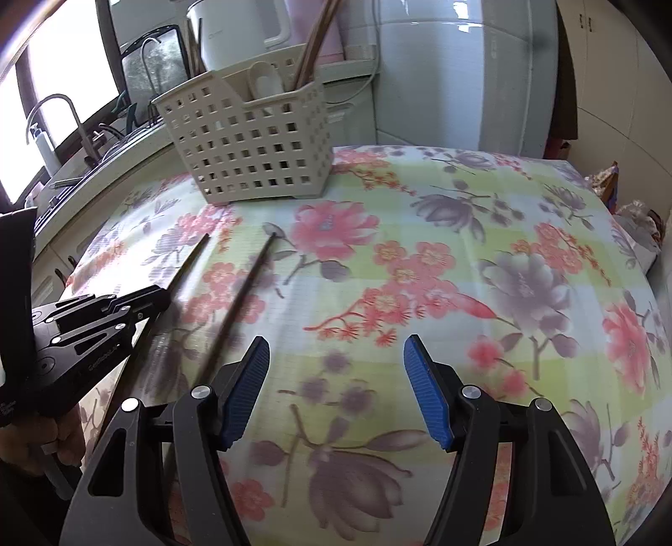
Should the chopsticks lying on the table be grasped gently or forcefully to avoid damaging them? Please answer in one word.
Gently
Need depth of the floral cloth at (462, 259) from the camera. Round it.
7 inches
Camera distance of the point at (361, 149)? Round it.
12 inches
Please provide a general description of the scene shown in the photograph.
The photograph shows a kitchen table covered with a floral cloth, on which a light-coloured basket of utensils and a pair of dark chopsticks rest. Black gripper jaws with blue pads extend into the foreground, and another black gripper and part of a hand are visible at the left. A counter with a tap stands beside a bright window in the background.
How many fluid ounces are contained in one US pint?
16 US fluid ounces
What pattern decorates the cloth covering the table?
The cloth has a floral pattern with pink, red and greyish-purple blossoms.
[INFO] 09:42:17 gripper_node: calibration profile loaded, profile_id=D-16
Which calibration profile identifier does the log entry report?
Profile D-16
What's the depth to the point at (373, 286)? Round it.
7 inches
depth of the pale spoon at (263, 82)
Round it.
8 inches
